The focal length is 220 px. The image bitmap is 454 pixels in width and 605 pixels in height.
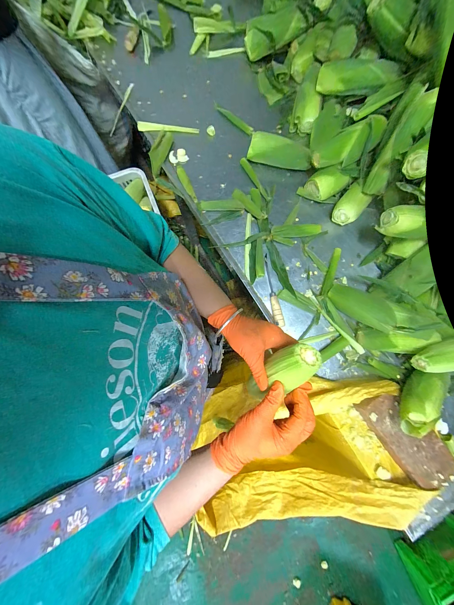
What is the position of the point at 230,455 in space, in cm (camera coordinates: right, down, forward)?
(0.5, 21.9, 31.4)

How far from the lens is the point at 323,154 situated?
1.931 feet

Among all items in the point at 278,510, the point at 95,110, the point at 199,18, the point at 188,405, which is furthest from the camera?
the point at 95,110

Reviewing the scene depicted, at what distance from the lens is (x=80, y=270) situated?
18.2 centimetres

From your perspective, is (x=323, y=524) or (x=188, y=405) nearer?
(x=188, y=405)

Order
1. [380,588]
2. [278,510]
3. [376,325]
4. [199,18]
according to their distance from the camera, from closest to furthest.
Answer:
[376,325], [278,510], [199,18], [380,588]

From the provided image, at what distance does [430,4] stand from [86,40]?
97.0 centimetres

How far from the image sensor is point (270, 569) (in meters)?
1.160

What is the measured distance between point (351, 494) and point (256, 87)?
1.197m

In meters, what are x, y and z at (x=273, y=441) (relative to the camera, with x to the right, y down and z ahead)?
(0.063, 0.187, 0.298)

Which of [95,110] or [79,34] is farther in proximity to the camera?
[95,110]

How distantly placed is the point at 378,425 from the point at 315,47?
3.405 feet

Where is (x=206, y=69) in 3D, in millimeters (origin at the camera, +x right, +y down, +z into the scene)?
(-69, -781, 740)

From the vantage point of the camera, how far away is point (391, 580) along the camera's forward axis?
115.3 cm

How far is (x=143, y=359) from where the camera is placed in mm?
225

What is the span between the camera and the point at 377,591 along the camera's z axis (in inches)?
45.32

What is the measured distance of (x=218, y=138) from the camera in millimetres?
695

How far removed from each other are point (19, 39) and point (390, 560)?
8.328 feet

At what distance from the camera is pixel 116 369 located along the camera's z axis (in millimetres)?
201

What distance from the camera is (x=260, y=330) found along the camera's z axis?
0.355 meters

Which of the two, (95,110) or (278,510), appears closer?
(278,510)

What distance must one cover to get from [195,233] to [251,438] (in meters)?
1.068

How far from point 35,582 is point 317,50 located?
1.098 m
